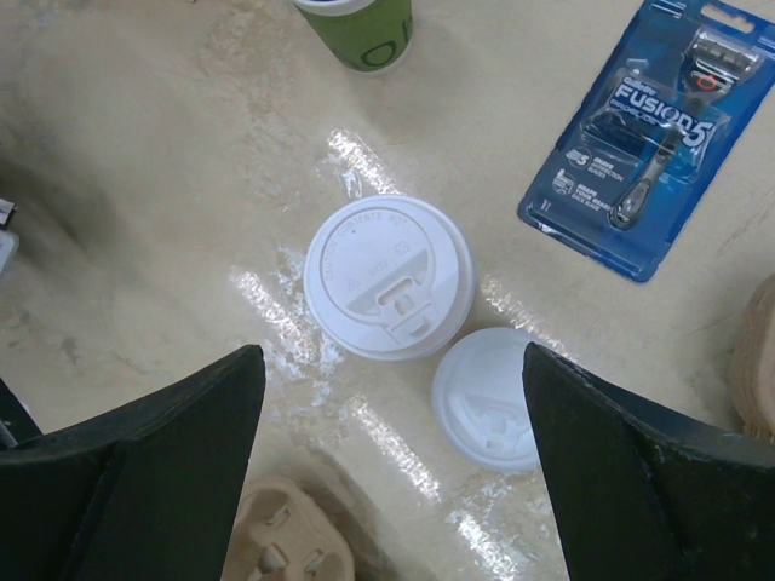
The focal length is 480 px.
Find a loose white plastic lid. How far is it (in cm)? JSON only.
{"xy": [491, 397], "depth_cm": 32.4}
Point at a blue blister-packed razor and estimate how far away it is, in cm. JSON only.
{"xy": [648, 133], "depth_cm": 31.5}
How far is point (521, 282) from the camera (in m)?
0.344
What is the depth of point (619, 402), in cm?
9.5
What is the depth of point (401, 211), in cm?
24.2
